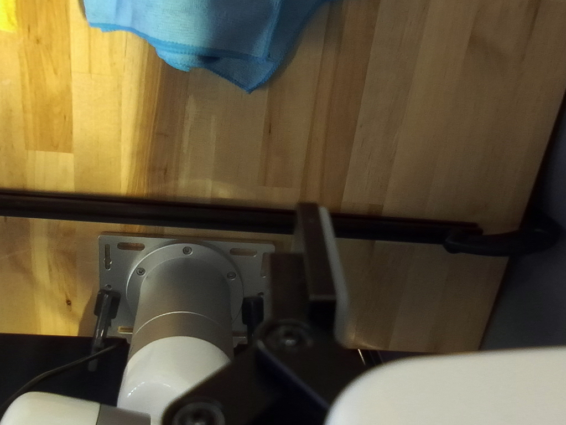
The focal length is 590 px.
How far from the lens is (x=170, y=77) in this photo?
54.5 cm

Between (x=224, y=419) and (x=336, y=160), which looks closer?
(x=224, y=419)

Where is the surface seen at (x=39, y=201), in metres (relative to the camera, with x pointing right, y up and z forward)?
(-0.241, 0.011, 0.562)

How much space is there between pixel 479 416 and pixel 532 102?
0.593m

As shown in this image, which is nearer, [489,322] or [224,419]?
[224,419]

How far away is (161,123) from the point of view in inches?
22.01

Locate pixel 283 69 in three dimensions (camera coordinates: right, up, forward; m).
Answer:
(-0.001, 0.134, 0.558)

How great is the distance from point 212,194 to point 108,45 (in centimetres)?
17.3

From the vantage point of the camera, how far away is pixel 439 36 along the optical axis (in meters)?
0.570

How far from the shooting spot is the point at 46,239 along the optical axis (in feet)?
1.927

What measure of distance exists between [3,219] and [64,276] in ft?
0.282

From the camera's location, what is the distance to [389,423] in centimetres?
7.0

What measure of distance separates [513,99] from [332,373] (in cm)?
56.9

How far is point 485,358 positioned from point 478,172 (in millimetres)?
579

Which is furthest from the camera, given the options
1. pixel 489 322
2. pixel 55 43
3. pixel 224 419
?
pixel 489 322

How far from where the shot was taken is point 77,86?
0.535 m

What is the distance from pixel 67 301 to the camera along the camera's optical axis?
2.032 feet

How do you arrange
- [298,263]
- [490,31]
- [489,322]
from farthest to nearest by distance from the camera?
1. [489,322]
2. [490,31]
3. [298,263]

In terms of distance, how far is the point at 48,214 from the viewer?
0.565 meters

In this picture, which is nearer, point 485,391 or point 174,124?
point 485,391

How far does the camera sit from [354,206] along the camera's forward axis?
0.624m

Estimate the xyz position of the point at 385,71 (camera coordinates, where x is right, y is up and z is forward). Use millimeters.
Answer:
(97, 134, 574)

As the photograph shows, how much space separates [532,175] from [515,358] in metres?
0.604
